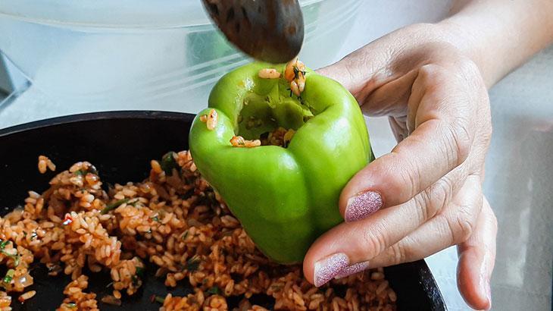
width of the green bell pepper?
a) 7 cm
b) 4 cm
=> a
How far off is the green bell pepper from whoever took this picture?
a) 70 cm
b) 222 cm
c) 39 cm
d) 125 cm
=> c
